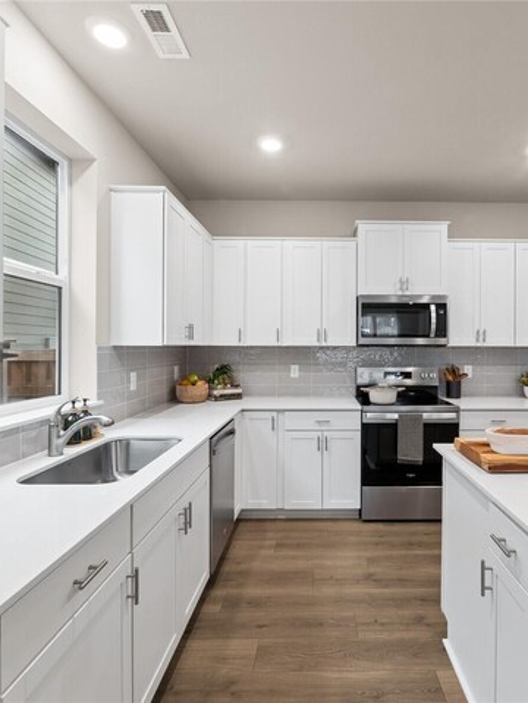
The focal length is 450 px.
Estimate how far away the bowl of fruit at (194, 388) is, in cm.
358.8
